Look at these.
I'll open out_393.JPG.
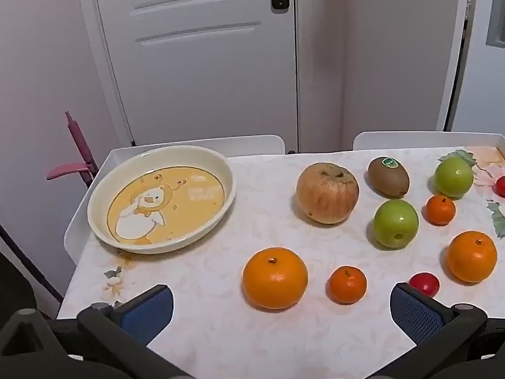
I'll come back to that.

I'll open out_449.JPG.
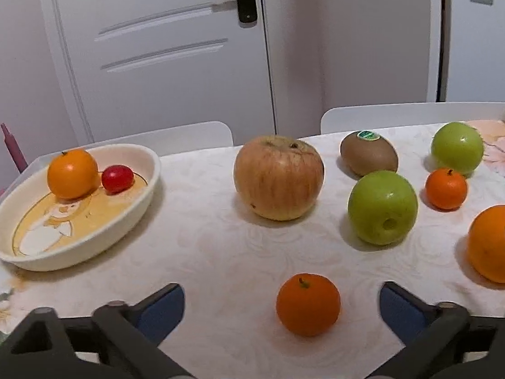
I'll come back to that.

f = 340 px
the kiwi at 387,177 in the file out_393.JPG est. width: 6.2 centimeters
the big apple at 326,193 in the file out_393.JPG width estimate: 7.2 centimeters
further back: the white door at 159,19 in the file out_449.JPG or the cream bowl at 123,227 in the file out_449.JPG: The white door
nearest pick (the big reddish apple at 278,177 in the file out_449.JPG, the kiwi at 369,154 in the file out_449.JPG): The big reddish apple
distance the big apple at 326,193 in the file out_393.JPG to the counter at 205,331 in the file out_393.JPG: 19.1 centimeters
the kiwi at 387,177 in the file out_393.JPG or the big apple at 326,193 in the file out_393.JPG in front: The big apple
